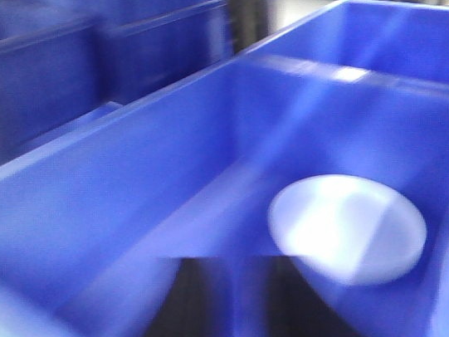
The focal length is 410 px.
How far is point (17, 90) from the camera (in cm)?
63.9
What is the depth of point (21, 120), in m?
0.655
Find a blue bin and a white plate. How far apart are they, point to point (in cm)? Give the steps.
Blue bin: pixel (133, 201), depth ≈ 47.4 cm
White plate: pixel (347, 227), depth ≈ 50.2 cm
Offset across the image ≈ 25.7 cm
Depth offset = 50.2 − 47.4 = 2.8 cm
Total distance = √(offset across the image² + depth offset²) = √(25.7² + 2.8²) = 25.9 cm
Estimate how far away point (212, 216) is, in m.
0.537
